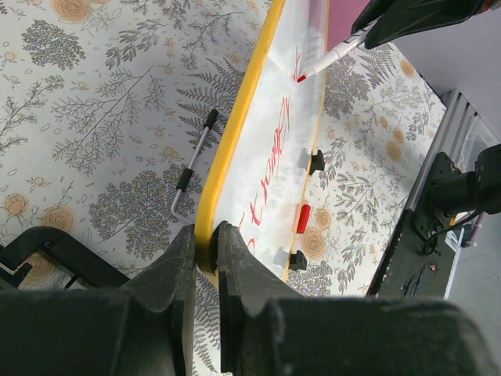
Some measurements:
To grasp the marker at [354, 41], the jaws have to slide right.
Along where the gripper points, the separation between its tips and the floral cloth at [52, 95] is 9 inches.
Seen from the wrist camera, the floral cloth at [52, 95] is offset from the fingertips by 7 inches left.
